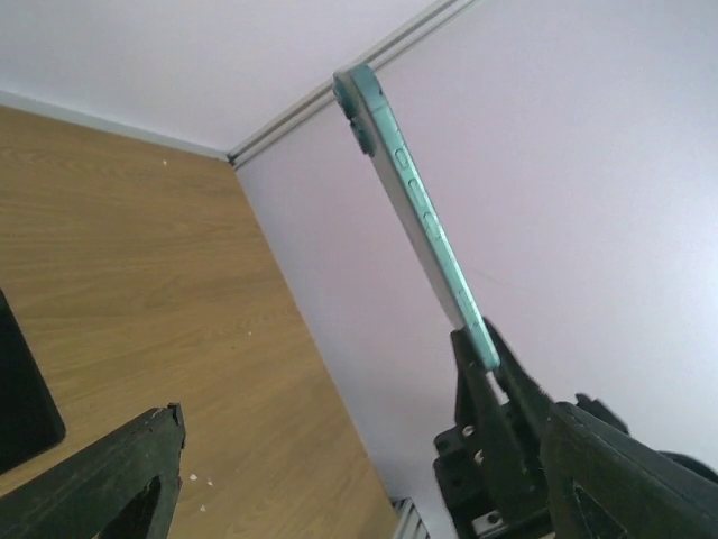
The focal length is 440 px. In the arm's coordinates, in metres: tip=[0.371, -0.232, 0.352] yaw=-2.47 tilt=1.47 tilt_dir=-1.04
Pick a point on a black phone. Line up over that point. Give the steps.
Black phone: at (30, 421)
Where the gripper would land: left of the picture
Offset right in the picture ≈ 0.022 m
Offset up in the picture ≈ 0.152 m
Picture right, in the arm's axes = (cos(yaw), sin(yaw)) = (cos(-2.47), sin(-2.47)) = (-0.783, -0.622)
Picture up, in the arm's axes = (-sin(yaw), cos(yaw)) = (0.622, -0.783)
Move = offset right * picture right + offset up * picture up = 0.022 * (-0.783, -0.622) + 0.152 * (0.622, -0.783) = (0.077, -0.133) m
New position = tip + move = (0.371, -0.232) + (0.077, -0.133) = (0.448, -0.365) m
Distance to move = sqrt(0.077^2 + (-0.133)^2) = 0.154 m
Lined up before the move (within 0.02 m)? 0.154 >= 0.02, so no
